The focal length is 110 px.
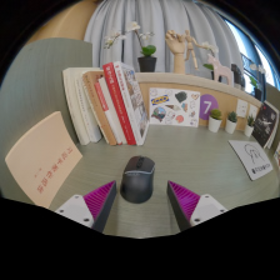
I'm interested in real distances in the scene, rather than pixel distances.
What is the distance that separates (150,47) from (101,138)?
1.410 ft

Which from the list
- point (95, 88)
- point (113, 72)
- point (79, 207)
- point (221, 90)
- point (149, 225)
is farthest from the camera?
point (221, 90)

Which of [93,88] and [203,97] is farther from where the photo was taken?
[203,97]

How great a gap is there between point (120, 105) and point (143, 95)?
176 millimetres

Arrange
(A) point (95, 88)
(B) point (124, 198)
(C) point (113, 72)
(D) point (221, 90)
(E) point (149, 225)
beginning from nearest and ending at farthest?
1. (E) point (149, 225)
2. (B) point (124, 198)
3. (C) point (113, 72)
4. (A) point (95, 88)
5. (D) point (221, 90)

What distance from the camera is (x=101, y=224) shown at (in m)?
0.07

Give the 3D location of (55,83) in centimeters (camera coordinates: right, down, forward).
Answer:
(-23.1, -15.5, 19.5)

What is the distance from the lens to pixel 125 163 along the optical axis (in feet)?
0.87

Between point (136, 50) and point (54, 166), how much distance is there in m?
0.82

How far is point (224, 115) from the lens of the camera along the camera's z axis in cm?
37.8

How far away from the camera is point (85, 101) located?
0.28m

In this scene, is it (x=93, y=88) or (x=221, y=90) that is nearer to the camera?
(x=93, y=88)

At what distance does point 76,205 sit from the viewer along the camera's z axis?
7.6 cm

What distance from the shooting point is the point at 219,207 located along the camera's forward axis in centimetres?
6.2

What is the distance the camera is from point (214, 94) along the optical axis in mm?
346

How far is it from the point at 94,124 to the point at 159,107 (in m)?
0.25

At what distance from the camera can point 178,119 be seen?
415mm

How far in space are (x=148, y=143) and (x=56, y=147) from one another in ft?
0.85

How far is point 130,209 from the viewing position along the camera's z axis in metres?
0.16

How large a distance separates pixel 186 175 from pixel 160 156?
0.282 ft

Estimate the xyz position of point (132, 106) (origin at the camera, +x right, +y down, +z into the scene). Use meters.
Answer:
(-0.018, -0.085, 0.276)

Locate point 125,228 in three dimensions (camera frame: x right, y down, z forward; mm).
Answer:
(-23, 142, 130)

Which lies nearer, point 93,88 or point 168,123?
point 93,88
